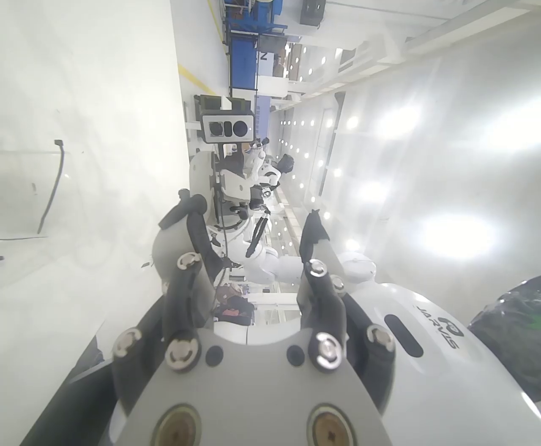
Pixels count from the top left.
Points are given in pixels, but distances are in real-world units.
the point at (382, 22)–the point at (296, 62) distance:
2.50 m.
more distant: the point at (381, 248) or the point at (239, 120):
The point at (381, 248).
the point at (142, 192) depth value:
0.38 m.
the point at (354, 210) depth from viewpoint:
5.07 m.
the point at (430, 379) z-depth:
0.26 m.
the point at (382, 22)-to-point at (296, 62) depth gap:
1.93 m.
